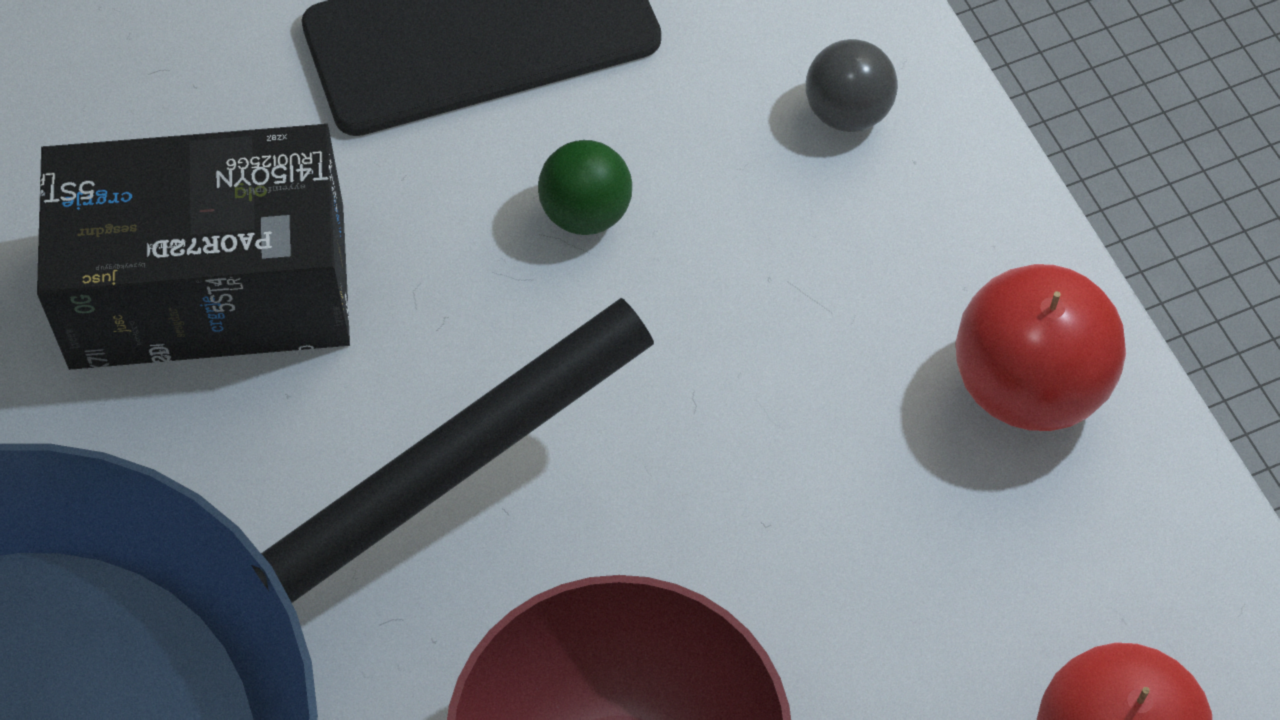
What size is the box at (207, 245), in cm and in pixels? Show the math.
Actual size ≈ 12.0 cm
Opposite edges: (38, 259), (344, 234)
Apparent size = √((344 - 38)² + (259 - 234)²) = 307 px
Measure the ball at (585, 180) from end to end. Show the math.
Actual size ≈ 3.9 cm
Opposite edges: (585, 140), (585, 234)
Apparent size = 234 - 140 = 94 px
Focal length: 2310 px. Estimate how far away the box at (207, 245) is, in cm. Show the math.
Distance = focal length × actual size / apparent size = 2310 × 12.0 / 307 = 90.3 cm
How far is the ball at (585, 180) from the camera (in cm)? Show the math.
Distance = focal length × actual size / apparent size = 2310 × 3.9 / 94 = 95.8 cm
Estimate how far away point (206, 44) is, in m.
1.031
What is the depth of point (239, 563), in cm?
86.5
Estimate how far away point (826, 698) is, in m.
0.880
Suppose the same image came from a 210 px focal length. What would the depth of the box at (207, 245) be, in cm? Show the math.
Distance = focal length × actual size / apparent size = 210 × 12.0 / 307 = 8.2 cm
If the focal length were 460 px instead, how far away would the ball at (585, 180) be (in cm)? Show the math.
Distance = focal length × actual size / apparent size = 460 × 3.9 / 94 = 19.1 cm
